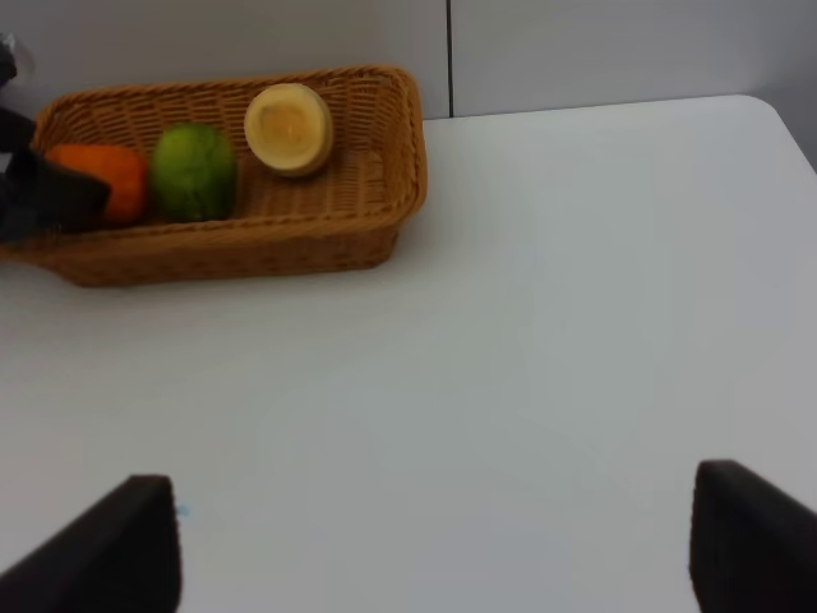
[request] how wide the pale yellow round fruit at x=290, y=128 is? No need to be exact.
[reply] 0.06 meters
[request] How far does the pale yellow round fruit at x=290, y=128 lie from the point of view of this shot? No need to be exact.
[reply] 0.57 meters
[request] Depth of the orange round fruit at x=106, y=176 from the viewer? No need to be exact.
[reply] 0.52 meters
[request] What's the camera depth reading for the light orange-tan basket? No need to be exact.
[reply] 0.59 meters
